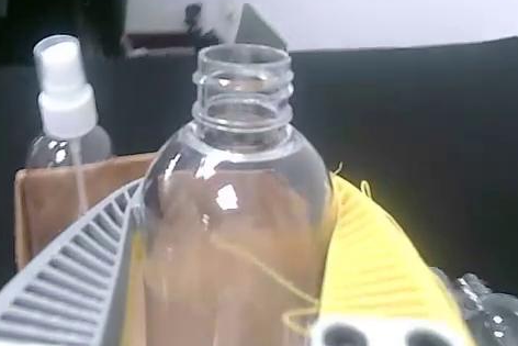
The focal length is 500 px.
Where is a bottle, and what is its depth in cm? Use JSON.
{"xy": [239, 210], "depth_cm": 10.1}
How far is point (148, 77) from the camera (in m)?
0.49
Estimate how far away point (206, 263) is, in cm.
10.1
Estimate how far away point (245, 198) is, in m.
0.10
